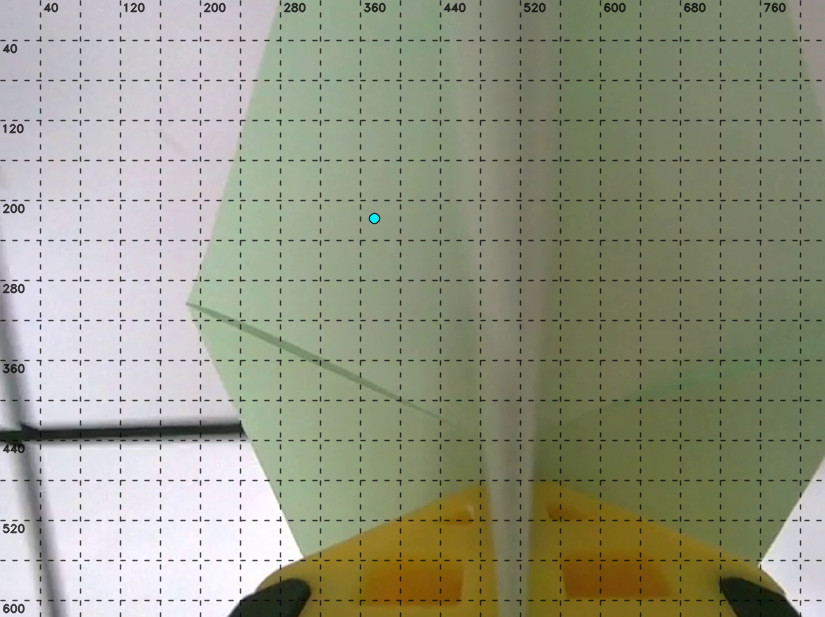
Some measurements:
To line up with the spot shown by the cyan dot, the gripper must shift left.
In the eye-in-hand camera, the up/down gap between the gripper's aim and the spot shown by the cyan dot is 3.3 cm up.
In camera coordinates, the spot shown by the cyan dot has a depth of 11.4 cm.
